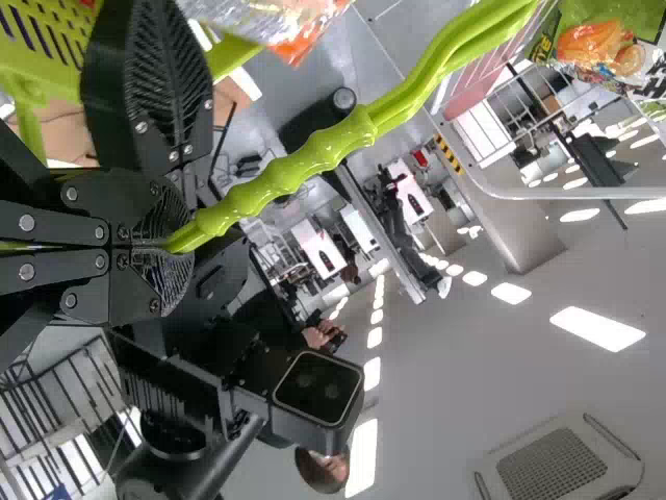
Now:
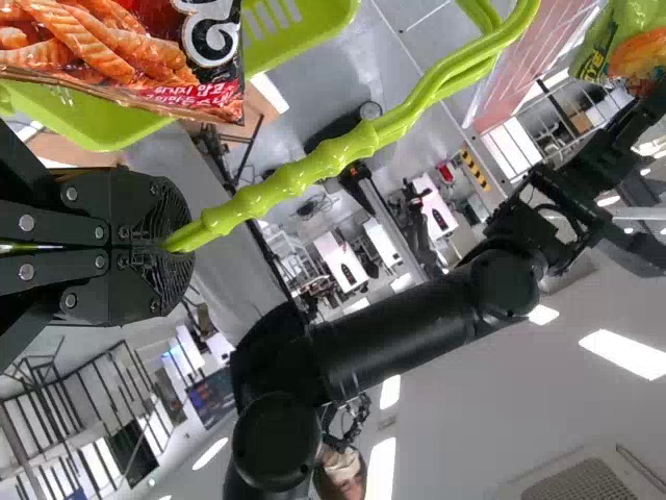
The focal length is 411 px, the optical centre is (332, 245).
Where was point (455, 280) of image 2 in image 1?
moved
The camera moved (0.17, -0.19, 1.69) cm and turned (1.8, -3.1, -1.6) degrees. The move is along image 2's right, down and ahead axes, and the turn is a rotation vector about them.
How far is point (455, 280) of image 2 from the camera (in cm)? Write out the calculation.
In image 1: it moved, so can't triangulate
Estimated depth ≈ 41.5 cm
